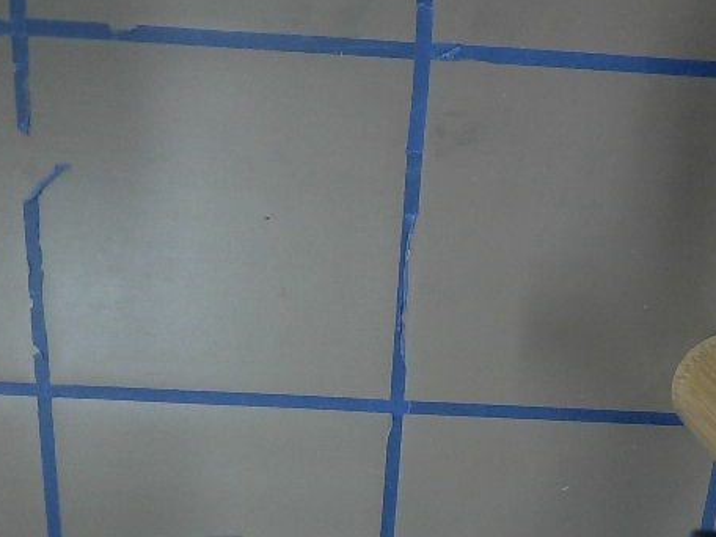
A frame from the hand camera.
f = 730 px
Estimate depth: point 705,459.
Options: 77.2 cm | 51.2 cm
51.2 cm

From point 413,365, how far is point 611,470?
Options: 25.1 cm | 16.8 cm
16.8 cm

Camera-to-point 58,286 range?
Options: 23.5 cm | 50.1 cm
50.1 cm

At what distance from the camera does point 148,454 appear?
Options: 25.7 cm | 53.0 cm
53.0 cm

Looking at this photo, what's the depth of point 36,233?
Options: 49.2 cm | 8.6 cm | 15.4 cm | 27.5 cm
49.2 cm

